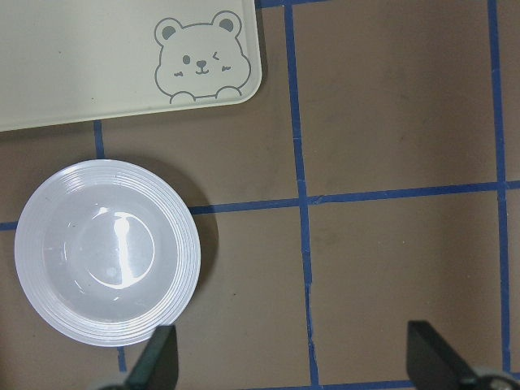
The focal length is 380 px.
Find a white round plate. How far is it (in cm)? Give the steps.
Pixel: (107, 247)
Opposite edges: (15, 253), (200, 253)
Size in the image = 200 - 15 = 185 px
True size ≈ 22.2 cm
Depth = focal length × true size / size in the image = 380 × 22.2 / 185 = 45.6 cm
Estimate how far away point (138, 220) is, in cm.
47.1
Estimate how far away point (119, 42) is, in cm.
45.7
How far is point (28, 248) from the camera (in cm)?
45.3
